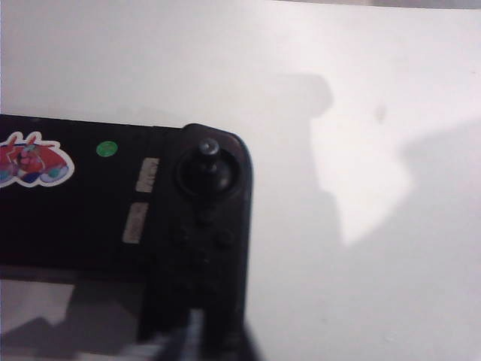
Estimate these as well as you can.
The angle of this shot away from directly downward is 28 degrees.
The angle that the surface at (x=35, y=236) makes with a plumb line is 88 degrees.
